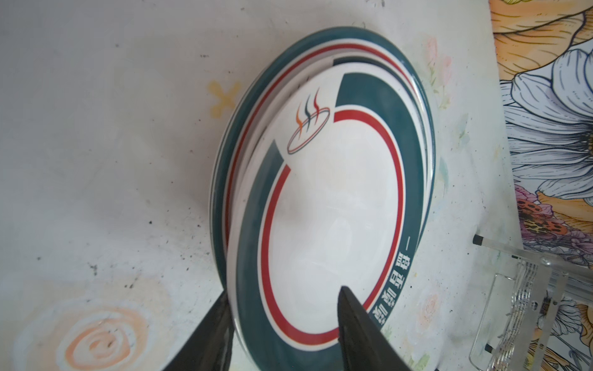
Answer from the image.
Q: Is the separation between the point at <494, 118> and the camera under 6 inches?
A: No.
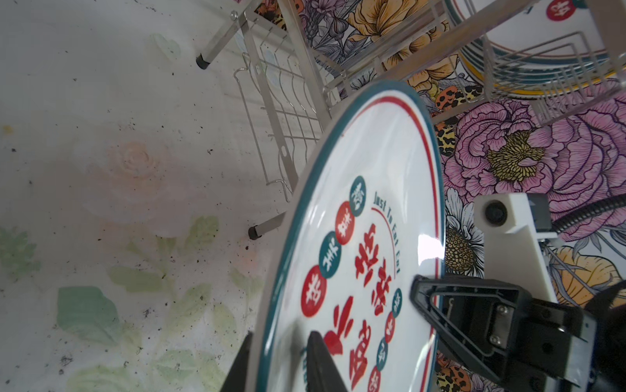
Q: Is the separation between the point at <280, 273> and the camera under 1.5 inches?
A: No.
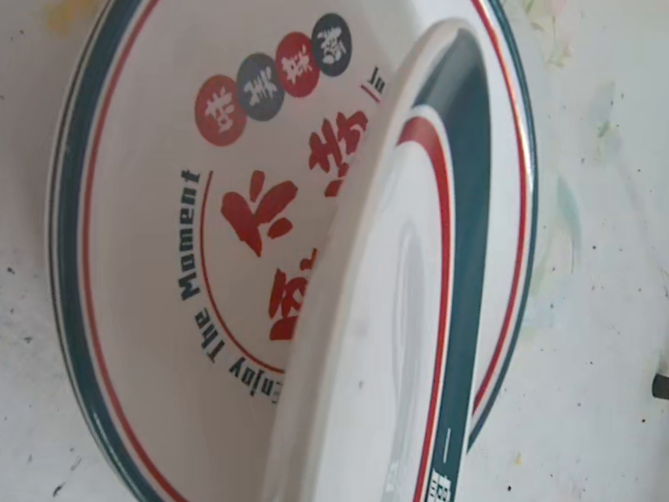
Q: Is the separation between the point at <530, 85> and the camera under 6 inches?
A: No.
